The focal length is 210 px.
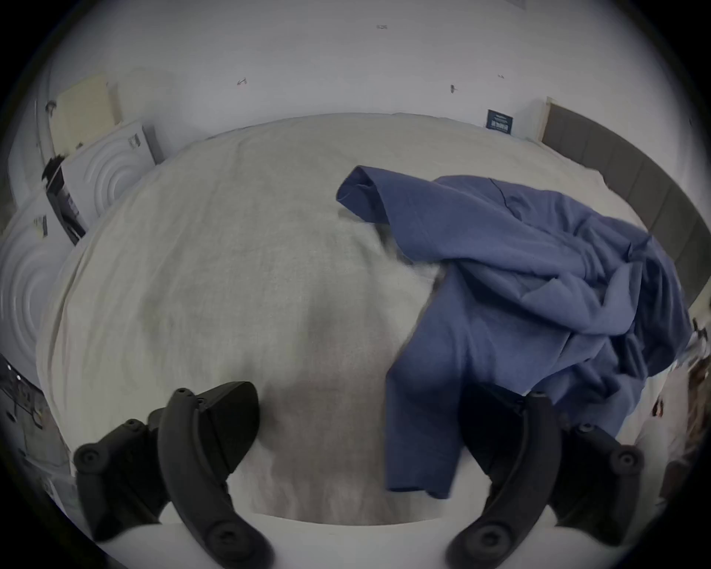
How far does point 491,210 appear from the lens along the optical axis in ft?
0.388

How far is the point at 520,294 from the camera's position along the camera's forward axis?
0.320 ft

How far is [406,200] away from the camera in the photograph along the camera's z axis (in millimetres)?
120

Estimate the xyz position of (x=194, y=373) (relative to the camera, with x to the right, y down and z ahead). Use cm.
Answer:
(-9.6, 5.3, 9.4)

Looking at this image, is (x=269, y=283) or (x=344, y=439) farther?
(x=269, y=283)

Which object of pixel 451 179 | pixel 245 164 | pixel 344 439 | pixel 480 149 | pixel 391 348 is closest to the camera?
pixel 344 439

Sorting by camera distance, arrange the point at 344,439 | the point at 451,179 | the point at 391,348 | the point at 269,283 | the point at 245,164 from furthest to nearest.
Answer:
the point at 245,164 → the point at 451,179 → the point at 269,283 → the point at 391,348 → the point at 344,439

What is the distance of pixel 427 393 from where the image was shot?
83mm

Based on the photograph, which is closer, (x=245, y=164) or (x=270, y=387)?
(x=270, y=387)

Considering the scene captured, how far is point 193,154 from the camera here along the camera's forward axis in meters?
0.465

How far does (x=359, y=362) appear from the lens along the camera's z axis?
103 millimetres

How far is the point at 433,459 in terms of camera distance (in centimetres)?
6.5

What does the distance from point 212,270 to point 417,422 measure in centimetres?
17.0

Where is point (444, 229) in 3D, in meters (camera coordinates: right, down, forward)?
(0.053, -0.033, 0.116)

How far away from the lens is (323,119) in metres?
0.564

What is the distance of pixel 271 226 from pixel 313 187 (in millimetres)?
72

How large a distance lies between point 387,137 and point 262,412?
1.489 feet

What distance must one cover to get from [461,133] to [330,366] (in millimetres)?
671

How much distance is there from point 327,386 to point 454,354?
6.4cm

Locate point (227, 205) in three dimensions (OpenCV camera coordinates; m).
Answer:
(-0.148, -0.091, 0.202)

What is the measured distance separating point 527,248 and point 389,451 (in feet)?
0.477

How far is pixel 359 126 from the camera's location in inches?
17.25

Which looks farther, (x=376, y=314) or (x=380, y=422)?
(x=376, y=314)
